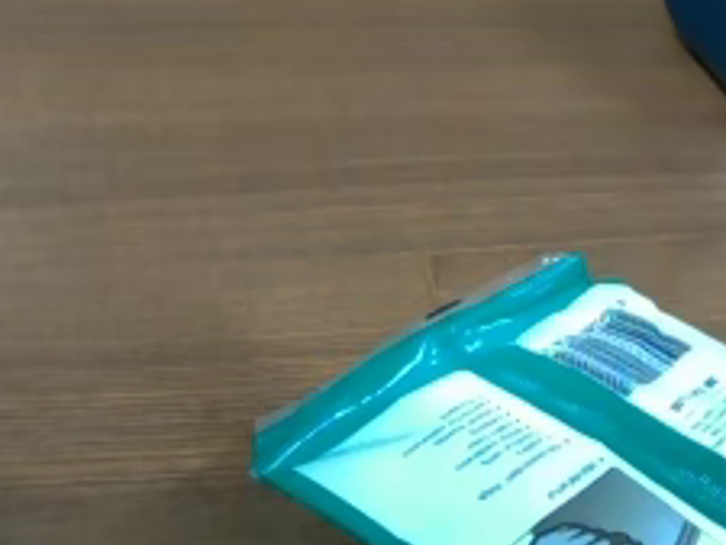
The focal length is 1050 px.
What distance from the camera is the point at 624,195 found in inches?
16.67

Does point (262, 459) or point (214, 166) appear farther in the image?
point (214, 166)

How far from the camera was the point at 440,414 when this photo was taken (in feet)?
0.922

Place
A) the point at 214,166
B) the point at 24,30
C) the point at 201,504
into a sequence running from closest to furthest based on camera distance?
the point at 201,504 → the point at 214,166 → the point at 24,30

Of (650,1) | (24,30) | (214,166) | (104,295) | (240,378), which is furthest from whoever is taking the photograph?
(650,1)

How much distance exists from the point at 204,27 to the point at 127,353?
22.9cm

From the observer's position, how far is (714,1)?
0.480 metres

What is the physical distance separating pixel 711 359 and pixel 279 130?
0.223 metres

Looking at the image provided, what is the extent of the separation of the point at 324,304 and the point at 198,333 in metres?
0.044

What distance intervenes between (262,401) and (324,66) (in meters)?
0.218

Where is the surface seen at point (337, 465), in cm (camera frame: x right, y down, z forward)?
(-0.6, 4.9, 26.7)

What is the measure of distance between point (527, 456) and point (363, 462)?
0.136 ft

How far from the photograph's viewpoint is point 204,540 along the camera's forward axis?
28.8 cm

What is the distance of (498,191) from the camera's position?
0.422m

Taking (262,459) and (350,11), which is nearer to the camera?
(262,459)

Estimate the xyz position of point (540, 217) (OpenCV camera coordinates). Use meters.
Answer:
(0.071, -0.022, 0.409)

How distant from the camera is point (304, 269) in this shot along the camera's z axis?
0.381 m

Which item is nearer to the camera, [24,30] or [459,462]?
[459,462]

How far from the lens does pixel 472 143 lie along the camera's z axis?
450mm

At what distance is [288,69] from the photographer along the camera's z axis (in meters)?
0.493

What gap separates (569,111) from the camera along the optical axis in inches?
18.71

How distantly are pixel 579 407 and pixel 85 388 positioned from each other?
0.499 feet

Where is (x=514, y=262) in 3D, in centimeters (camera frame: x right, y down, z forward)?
(5.7, -0.4, 38.7)
